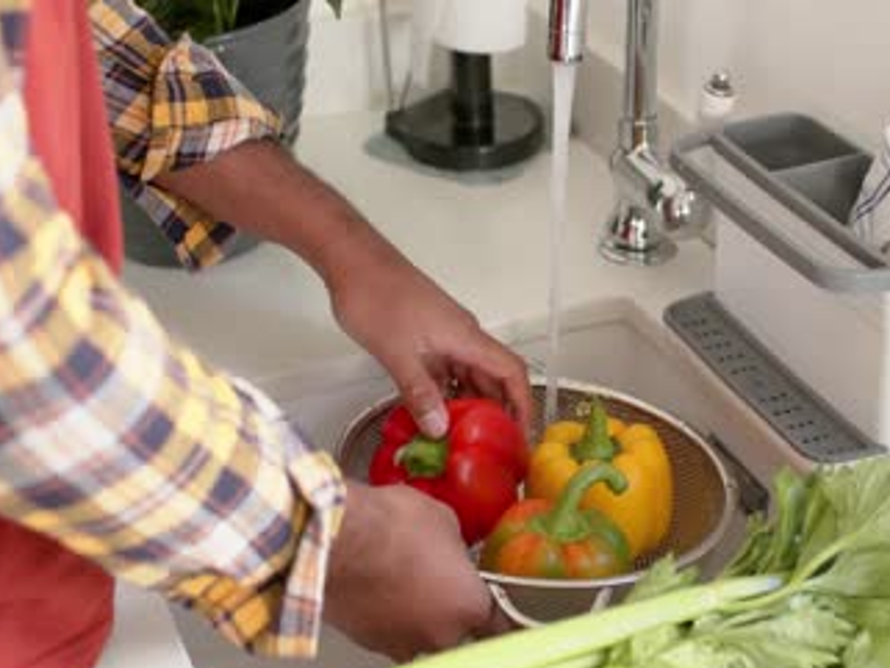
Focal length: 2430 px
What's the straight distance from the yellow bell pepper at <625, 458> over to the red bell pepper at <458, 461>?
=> Approximately 0.3 ft.
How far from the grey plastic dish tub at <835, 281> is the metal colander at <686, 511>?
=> Approximately 0.7 ft.
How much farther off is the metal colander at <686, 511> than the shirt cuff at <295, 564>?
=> Approximately 1.2 ft.
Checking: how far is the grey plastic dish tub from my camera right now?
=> Approximately 4.5 ft.
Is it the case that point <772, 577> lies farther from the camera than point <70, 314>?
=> Yes.
